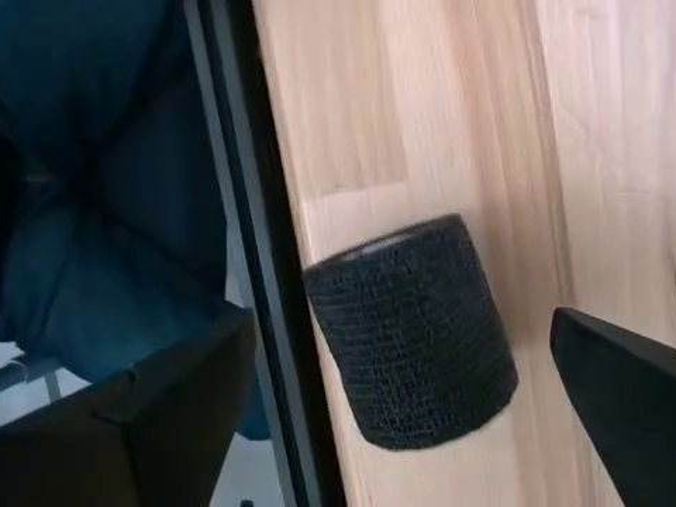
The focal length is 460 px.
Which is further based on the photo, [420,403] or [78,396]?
[420,403]

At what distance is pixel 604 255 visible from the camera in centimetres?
12.5

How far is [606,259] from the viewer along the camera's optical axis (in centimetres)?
12.5

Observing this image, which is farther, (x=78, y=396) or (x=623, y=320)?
(x=623, y=320)

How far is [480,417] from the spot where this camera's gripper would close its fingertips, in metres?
0.029

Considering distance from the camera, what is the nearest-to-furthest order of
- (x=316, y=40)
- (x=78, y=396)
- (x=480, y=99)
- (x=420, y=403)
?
(x=78, y=396)
(x=420, y=403)
(x=480, y=99)
(x=316, y=40)

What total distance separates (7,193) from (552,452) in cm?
62.2

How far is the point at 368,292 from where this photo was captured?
4.16 inches

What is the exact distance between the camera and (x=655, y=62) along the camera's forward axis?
11.3 cm

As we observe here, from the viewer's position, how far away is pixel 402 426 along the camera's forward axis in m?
0.110

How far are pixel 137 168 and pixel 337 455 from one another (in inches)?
18.73

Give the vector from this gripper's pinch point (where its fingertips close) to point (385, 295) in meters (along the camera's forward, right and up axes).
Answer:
(-0.002, -0.006, 0.009)

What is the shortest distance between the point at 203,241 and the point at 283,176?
38.8cm

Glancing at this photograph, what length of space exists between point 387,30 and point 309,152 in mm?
48

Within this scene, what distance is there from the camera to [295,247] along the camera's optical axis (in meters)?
0.177

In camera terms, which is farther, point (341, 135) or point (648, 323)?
point (341, 135)

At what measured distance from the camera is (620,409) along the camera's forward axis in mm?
80

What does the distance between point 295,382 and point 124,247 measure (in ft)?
1.427

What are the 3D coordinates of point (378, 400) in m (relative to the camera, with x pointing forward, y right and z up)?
(0.109, 0.010, -0.035)

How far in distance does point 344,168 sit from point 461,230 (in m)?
0.055

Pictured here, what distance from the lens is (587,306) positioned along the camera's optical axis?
129 mm

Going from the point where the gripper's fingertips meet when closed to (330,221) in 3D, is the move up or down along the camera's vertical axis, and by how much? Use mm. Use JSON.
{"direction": "up", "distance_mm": 30}

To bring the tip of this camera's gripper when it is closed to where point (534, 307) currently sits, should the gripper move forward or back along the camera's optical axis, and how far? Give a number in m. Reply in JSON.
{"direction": "forward", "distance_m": 0.028}

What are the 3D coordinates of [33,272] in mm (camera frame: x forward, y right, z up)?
(554, -356, -22)

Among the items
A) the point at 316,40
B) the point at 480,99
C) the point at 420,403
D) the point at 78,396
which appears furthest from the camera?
the point at 316,40

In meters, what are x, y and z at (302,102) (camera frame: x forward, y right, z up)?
(0.163, -0.012, 0.054)

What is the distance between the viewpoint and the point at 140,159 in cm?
55.2
